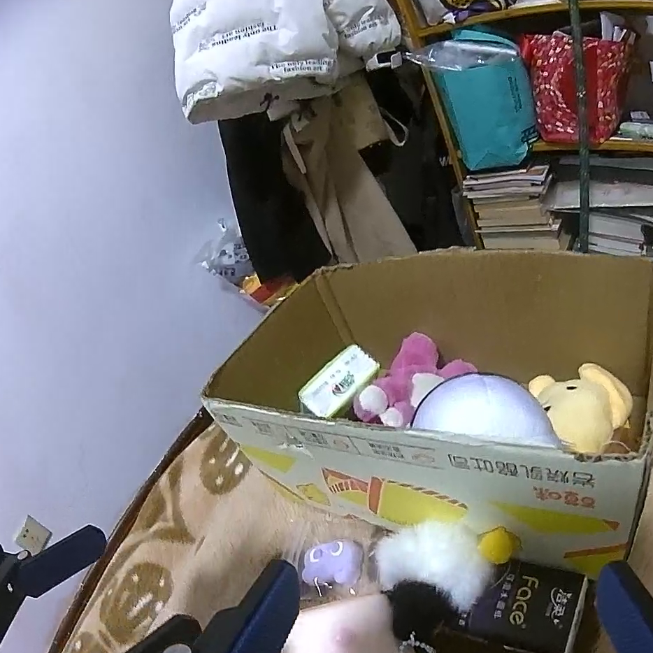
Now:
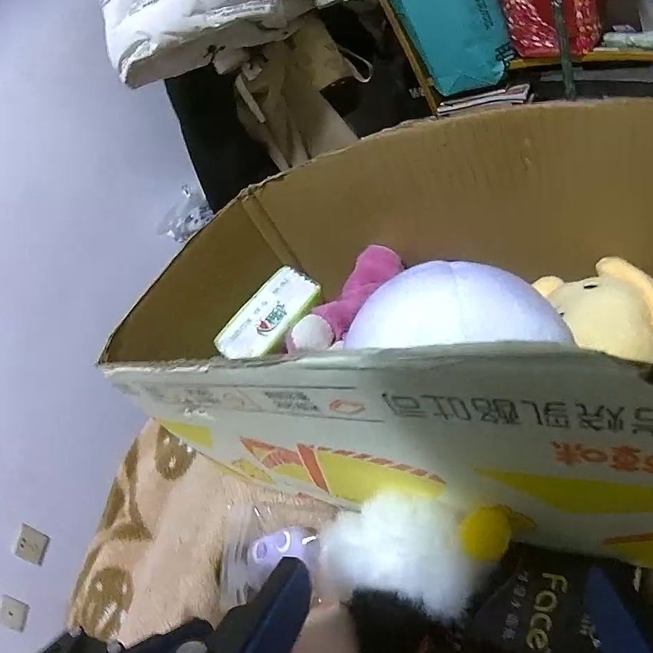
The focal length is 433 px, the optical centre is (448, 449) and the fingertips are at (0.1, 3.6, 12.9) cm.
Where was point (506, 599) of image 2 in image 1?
[497, 591]
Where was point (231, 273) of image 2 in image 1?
[302, 338]
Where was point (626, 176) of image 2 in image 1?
[607, 306]
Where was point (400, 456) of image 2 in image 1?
[445, 490]
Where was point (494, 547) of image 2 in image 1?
[501, 558]
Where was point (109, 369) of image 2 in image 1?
[224, 404]
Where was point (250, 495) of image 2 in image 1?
[302, 513]
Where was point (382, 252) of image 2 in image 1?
[423, 339]
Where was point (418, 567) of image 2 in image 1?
[453, 570]
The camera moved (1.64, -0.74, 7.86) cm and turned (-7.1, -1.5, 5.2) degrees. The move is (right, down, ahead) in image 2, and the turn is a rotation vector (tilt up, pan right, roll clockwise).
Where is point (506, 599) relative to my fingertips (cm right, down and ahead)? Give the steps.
Same point in image 1: (497, 591)
Lens distortion: small
Corrected for the turn = (497, 591) rotated by (7.1, 1.5, -5.2) degrees = (517, 529)
Parallax in y = 529 - 599 = -70 px
Pixels from centre = 529 - 449 = 80 px
Depth = (focal length * move down - pixels from centre * move ahead) / parallax = (433 * (-0.74) - 80 * 7.86) / (-70) = (-320.42 - 628.8) / (-70) = -949.22 / (-70) = 13.6 cm
Right of the camera: about 1.9 cm
Down from the camera: about 5.0 cm
From the fingertips = (right, down, depth) - fingertips = (1.9, 5.0, 13.6) - (0.1, 3.6, 12.9) = (1.8, 1.4, 0.7) cm
Would the fingertips close on that exact spot? maybe
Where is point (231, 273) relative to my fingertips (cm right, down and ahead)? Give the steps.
Same point in image 1: (302, 338)
Lens distortion: too large to triangulate
Depth: about 21.3 cm
Right of the camera: about -12.5 cm
Down from the camera: about -10.2 cm
From the fingertips = (right, down, depth) - fingertips = (-12.5, -10.2, 21.3) - (0.1, 3.6, 12.9) = (-12.6, -13.8, 8.4) cm
Would the fingertips close on that exact spot? no
